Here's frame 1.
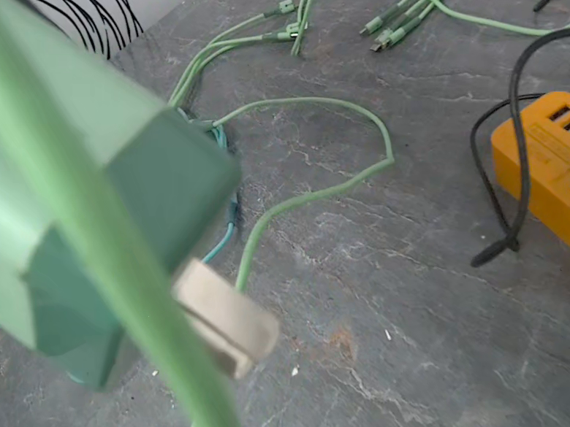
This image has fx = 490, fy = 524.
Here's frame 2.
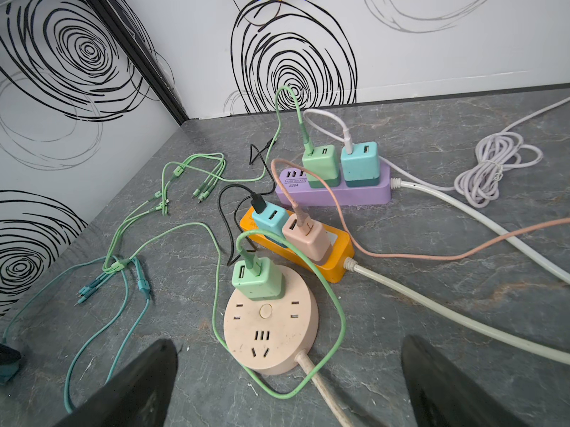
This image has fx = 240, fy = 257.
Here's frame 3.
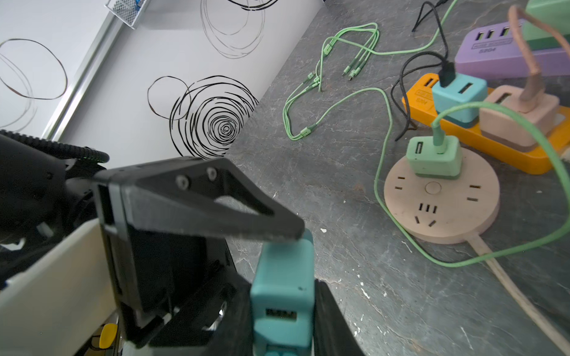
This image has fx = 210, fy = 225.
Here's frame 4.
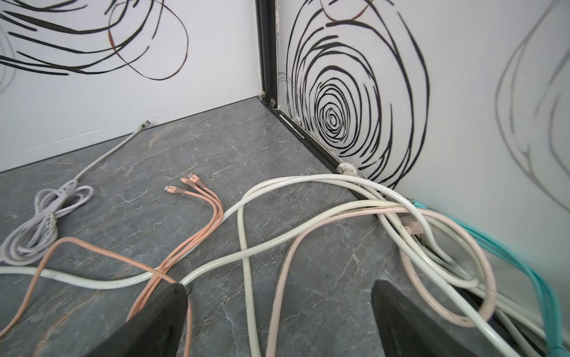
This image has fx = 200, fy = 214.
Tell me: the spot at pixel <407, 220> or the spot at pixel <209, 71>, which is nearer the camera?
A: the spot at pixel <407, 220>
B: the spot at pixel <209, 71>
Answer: A
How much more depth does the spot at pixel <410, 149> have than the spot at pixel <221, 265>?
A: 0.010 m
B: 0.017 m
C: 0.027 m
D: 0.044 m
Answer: D
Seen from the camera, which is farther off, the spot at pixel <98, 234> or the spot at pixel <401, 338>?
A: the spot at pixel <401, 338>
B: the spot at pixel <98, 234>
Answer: B
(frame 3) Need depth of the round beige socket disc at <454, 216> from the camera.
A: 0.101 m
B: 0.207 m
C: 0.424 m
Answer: B
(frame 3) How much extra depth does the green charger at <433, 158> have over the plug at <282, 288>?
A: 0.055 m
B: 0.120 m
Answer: B
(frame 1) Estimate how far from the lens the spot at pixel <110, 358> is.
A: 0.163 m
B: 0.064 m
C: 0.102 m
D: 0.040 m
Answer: B
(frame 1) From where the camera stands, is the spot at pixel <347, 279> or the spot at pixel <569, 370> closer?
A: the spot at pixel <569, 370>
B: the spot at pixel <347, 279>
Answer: A
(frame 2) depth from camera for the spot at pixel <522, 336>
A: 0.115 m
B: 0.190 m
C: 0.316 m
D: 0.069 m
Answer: B
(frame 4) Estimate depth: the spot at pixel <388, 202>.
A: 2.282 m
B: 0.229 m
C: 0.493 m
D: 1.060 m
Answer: B
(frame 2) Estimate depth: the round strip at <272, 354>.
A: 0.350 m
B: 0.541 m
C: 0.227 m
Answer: C
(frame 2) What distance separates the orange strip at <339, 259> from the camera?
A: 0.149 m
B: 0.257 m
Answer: B
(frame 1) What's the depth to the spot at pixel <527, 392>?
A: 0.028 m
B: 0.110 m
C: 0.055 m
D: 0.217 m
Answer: D
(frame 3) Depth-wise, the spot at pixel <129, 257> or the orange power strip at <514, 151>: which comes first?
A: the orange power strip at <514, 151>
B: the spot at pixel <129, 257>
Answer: B
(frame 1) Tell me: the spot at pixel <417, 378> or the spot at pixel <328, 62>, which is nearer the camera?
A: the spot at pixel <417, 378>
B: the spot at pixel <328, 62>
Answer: A
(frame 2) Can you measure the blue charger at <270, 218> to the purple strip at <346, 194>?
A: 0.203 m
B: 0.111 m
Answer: B
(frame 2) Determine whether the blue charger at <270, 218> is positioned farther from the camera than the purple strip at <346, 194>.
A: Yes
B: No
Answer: B
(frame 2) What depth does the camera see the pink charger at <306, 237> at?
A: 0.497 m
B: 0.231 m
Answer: B
